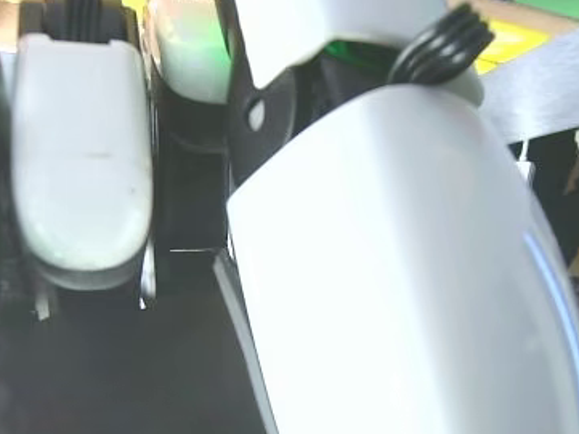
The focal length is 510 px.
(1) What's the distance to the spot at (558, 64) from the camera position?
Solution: approximately 11.4 inches
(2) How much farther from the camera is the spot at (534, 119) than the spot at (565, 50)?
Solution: approximately 4.9 inches
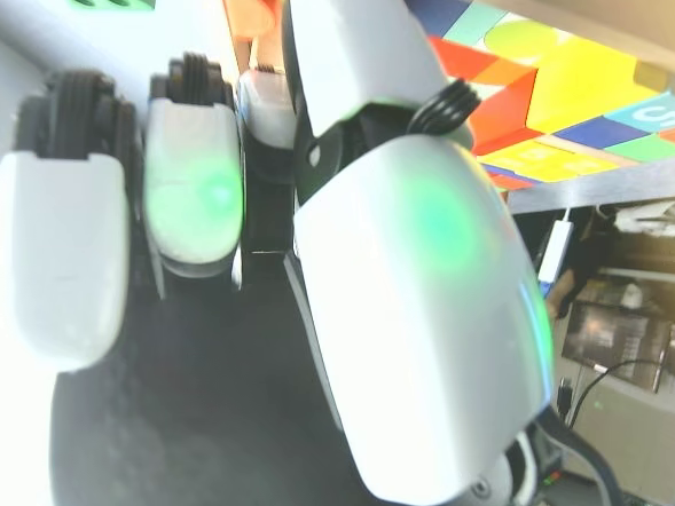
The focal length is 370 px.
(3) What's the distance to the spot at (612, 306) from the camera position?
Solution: approximately 65.7 inches
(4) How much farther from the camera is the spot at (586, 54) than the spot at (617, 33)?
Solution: approximately 1.4 inches
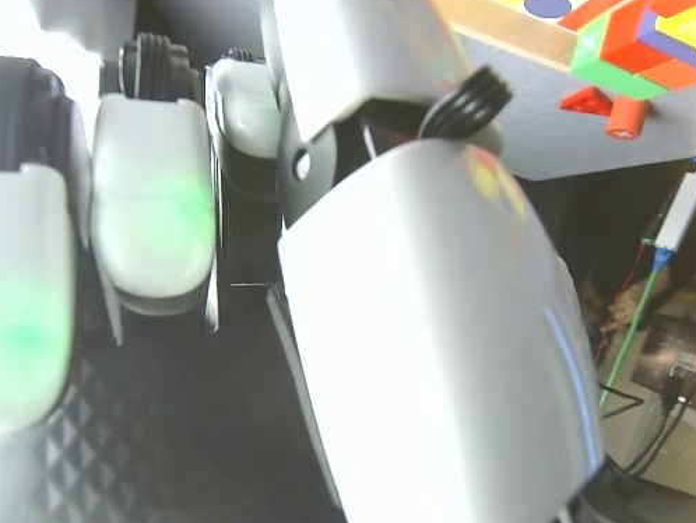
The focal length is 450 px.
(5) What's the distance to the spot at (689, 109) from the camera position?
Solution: approximately 14.9 inches
